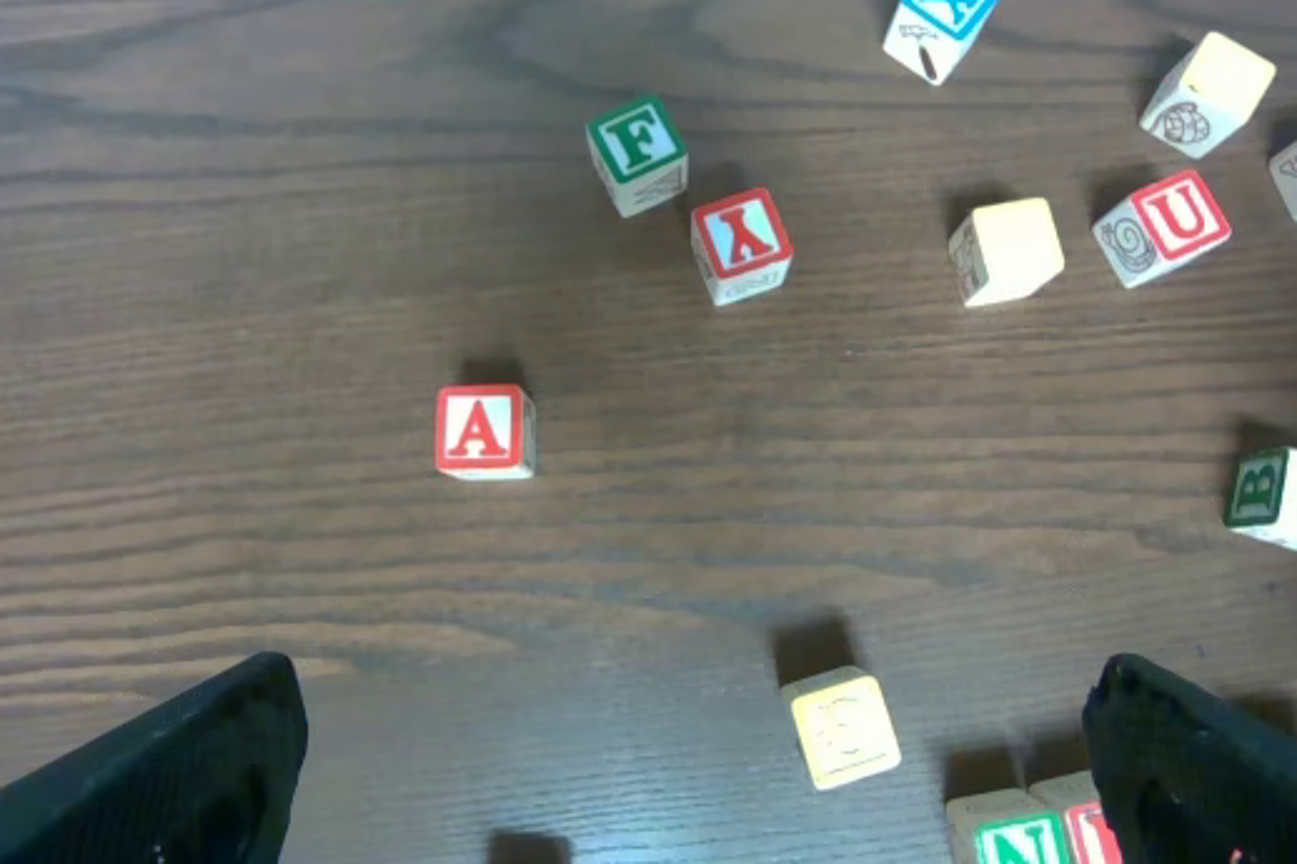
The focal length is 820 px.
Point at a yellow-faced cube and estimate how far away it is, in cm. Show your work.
Location: (837, 699)
Opposite edges: (826, 675), (860, 777)
Size in the image = sqrt((860 - 826)^2 + (777 - 675)^2) = 108 px
Physical size: about 3.4 cm
Depth = focal length * physical size / size in the image = 820 * 3.4 / 108 = 25.8 cm
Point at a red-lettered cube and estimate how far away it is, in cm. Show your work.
Location: (487, 437)
Opposite edges: (436, 433), (534, 433)
Size in the image = 534 - 436 = 98 px
Physical size: about 3.4 cm
Depth = focal length * physical size / size in the image = 820 * 3.4 / 98 = 28.4 cm
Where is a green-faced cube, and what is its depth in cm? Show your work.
Location: (637, 141)
Opposite edges: (616, 109), (662, 201)
Size in the image = sqrt((662 - 616)^2 + (201 - 109)^2) = 103 px
Physical size: about 3.9 cm
Depth = focal length * physical size / size in the image = 820 * 3.9 / 103 = 31.0 cm
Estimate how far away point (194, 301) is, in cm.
32.7
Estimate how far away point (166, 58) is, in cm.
34.6
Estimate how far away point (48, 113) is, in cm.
34.1
